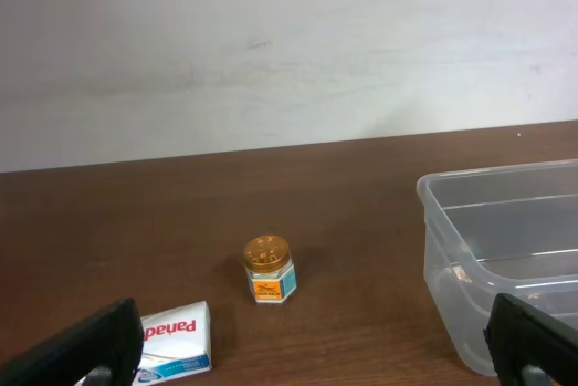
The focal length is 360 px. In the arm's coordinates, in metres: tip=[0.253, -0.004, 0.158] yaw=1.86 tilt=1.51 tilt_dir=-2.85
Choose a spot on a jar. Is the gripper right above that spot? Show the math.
Jar: at (266, 252)
Spot straight below the gripper: below the picture
Error right in the picture: about -0.050 m
Error up in the picture: about 0.166 m
Picture right, in the arm's axes = (cos(yaw), sin(yaw)) = (cos(1.86), sin(1.86)) = (-0.285, 0.958)
Picture up, in the arm's axes = (-sin(yaw), cos(yaw)) = (-0.958, -0.285)
Move = error right * picture right + error up * picture up = -0.050 * (-0.285, 0.958) + 0.166 * (-0.958, -0.285) = (-0.145, -0.095) m
New position = tip + move = (0.253, -0.004) + (-0.145, -0.095) = (0.108, -0.099) m
Distance to move = sqrt((-0.145)^2 + (-0.095)^2) = 0.173 m
Lined up (within 0.02 m)? 0.173 >= 0.02, so no
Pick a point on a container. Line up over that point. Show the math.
Container: at (549, 231)
Spot straight below the gripper: below the picture
Error right in the picture: about 0.204 m
Error up in the picture: about 0.197 m
Picture right, in the arm's axes = (cos(yaw), sin(yaw)) = (cos(1.86), sin(1.86)) = (-0.285, 0.958)
Picture up, in the arm's axes = (-sin(yaw), cos(yaw)) = (-0.958, -0.285)
Move = error right * picture right + error up * picture up = 0.204 * (-0.285, 0.958) + 0.197 * (-0.958, -0.285) = (-0.247, 0.139) m
New position = tip + move = (0.253, -0.004) + (-0.247, 0.139) = (0.006, 0.135) m
Distance to move = sqrt((-0.247)^2 + 0.139^2) = 0.283 m
Lined up before the move (within 0.02 m)? 0.283 >= 0.02, so no
